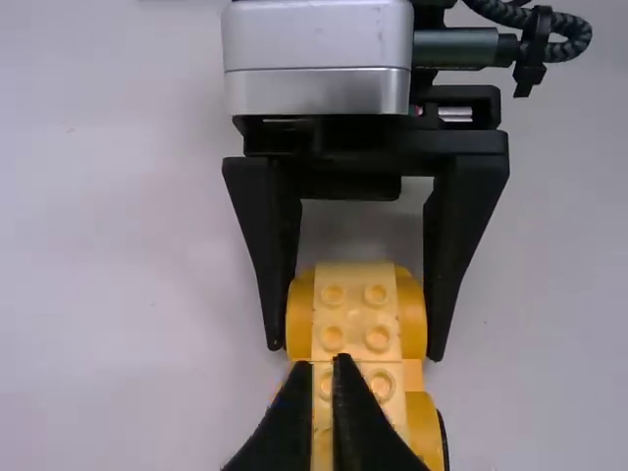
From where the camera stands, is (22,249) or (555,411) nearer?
(555,411)

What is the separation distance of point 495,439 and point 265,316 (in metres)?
0.104

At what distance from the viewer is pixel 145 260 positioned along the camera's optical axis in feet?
0.669

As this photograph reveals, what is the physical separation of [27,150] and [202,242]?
6.05 inches

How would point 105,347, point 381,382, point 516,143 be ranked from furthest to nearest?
point 516,143 > point 105,347 > point 381,382

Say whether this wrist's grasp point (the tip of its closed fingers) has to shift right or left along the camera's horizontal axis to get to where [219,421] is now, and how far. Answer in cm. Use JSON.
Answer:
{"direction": "left", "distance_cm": 4.4}

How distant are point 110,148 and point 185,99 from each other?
63 millimetres

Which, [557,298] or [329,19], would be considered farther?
[557,298]

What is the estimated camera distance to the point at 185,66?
0.979 ft

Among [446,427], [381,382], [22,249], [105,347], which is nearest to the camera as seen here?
[381,382]

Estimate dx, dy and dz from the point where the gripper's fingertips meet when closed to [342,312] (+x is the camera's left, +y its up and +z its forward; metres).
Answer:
(-0.007, 0.007, 0.046)

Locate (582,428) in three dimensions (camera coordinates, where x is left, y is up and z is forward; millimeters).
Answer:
(-105, -76, 153)

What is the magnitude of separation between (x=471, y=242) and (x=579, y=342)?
0.277ft

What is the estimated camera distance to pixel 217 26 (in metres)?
0.328

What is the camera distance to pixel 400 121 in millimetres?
134

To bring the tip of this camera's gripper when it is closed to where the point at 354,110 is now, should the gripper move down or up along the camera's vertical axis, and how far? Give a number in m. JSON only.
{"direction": "up", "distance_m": 0.069}

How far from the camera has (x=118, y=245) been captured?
0.210 meters

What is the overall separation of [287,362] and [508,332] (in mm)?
102

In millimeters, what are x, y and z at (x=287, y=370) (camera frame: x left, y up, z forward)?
(15, -58, 170)

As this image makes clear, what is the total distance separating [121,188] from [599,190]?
0.281m

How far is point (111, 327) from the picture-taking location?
184 mm

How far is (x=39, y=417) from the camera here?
6.45 inches

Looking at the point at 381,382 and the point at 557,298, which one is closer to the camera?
the point at 381,382

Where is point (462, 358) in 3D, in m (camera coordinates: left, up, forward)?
(-0.062, -0.053, 0.169)

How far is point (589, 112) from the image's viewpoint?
25.1 cm

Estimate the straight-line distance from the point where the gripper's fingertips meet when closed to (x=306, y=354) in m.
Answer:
0.048

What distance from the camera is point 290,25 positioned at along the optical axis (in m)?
0.096
